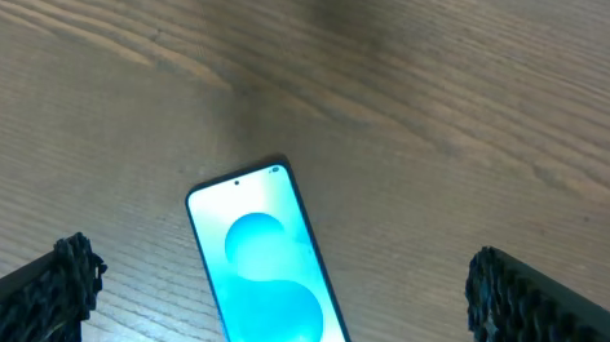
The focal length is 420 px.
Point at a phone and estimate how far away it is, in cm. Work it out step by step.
Position in the image: (277, 306)
Edges: (212, 291), (320, 254)
Size in pixels = sqrt((320 - 212)^2 + (291 - 254)^2) = 114 px
True size: about 7.6 cm
Distance from the camera = focal length * true size / size in pixels = 420 * 7.6 / 114 = 28.0 cm
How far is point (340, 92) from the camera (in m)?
0.321
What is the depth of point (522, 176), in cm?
32.3
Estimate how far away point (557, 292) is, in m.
0.074
